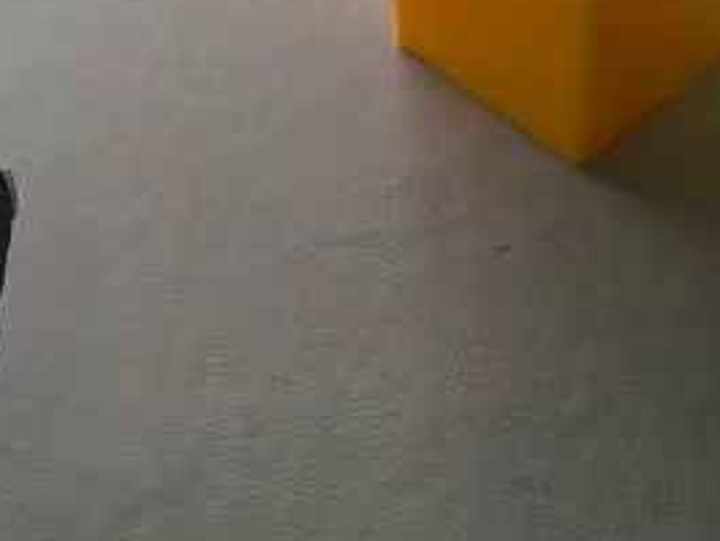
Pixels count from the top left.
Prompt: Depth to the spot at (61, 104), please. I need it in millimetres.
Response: It's 139mm away.

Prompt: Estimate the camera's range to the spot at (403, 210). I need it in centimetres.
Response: The depth is 12.2cm.

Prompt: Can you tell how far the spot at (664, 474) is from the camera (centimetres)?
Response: It's about 10.0cm away.

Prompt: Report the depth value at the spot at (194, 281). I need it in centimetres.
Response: The camera is 11.9cm from the spot at (194, 281).

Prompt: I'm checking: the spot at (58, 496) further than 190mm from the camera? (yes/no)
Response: no

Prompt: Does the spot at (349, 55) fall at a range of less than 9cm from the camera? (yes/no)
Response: no

